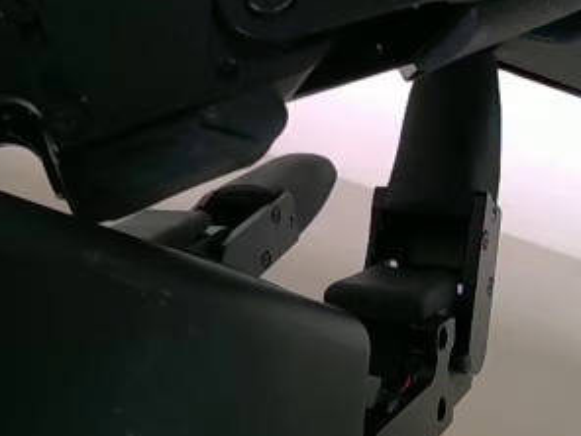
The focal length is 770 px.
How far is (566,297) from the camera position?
0.939m

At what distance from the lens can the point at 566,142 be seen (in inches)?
14.53

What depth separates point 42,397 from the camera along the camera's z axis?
0.063 meters

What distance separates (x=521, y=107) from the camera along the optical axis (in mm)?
340

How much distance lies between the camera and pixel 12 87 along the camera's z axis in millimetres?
74

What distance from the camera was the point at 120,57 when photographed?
0.078 m

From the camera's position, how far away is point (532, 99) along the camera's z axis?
32.5 centimetres

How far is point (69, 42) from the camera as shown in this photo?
7.6 centimetres

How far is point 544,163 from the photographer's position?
16.85 inches
